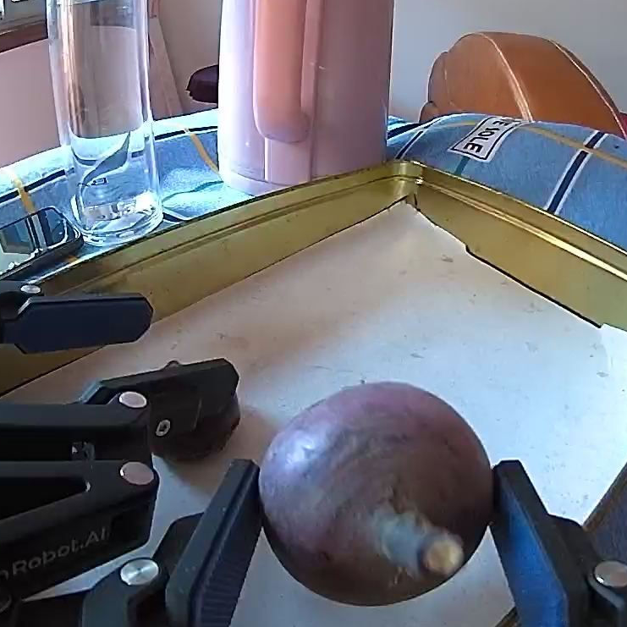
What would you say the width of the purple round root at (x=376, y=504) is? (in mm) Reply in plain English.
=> For the purple round root at (x=376, y=504), the width is 48 mm.
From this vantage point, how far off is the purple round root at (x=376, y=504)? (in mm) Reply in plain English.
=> From the lens, the purple round root at (x=376, y=504) is about 89 mm away.
